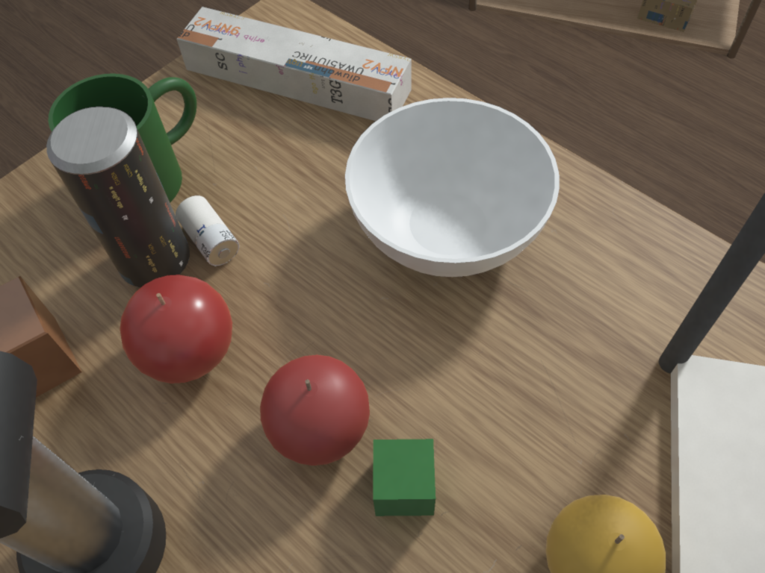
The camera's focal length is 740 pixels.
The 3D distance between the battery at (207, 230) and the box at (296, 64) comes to 17 cm.
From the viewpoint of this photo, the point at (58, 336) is 49 cm away.
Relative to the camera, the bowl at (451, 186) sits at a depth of 57 cm.
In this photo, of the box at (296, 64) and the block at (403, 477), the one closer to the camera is the block.
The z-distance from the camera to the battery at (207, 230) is 53 cm.
